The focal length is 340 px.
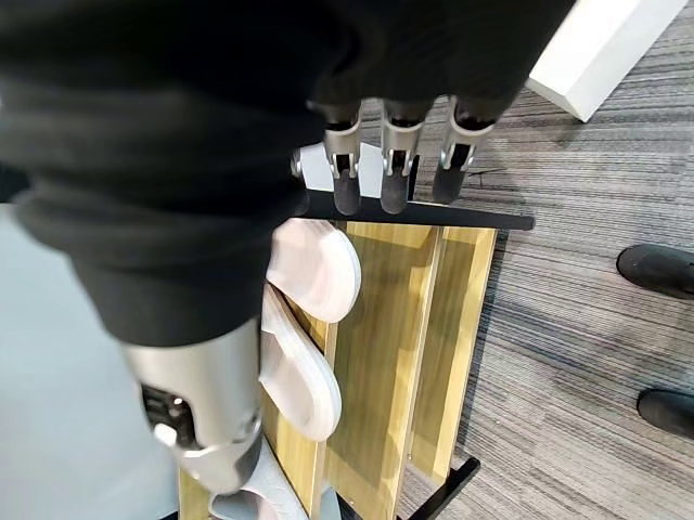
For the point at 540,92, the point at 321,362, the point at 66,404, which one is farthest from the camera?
the point at 540,92

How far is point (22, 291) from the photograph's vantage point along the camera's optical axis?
0.340 meters

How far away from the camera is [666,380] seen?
488 mm

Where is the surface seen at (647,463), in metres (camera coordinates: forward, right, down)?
(0.507, 0.476, 0.286)

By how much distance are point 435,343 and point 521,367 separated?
15.9 centimetres

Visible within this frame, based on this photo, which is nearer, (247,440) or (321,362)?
(247,440)

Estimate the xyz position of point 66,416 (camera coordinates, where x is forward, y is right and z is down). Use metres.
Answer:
(0.393, -0.306, 0.165)

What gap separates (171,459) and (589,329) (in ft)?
2.220

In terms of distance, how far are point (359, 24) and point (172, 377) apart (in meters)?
0.062

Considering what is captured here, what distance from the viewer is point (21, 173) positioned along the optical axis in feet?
0.516

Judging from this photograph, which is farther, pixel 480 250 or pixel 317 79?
pixel 480 250

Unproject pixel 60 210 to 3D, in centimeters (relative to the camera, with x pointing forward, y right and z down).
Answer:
(4.5, -3.6, -0.8)

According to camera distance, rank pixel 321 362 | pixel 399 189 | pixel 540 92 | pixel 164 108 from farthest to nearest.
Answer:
1. pixel 540 92
2. pixel 321 362
3. pixel 399 189
4. pixel 164 108

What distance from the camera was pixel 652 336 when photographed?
0.497m

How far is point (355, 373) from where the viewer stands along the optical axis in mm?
555

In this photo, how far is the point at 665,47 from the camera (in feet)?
1.493

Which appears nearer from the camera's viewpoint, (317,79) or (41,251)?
(317,79)

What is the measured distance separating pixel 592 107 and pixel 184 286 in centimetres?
65.6

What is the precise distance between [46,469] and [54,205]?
512 millimetres

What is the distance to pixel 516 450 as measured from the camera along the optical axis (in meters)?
0.645

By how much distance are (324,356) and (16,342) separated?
315 millimetres

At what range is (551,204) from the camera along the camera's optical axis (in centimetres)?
57.8

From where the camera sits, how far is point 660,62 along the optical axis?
1.515ft
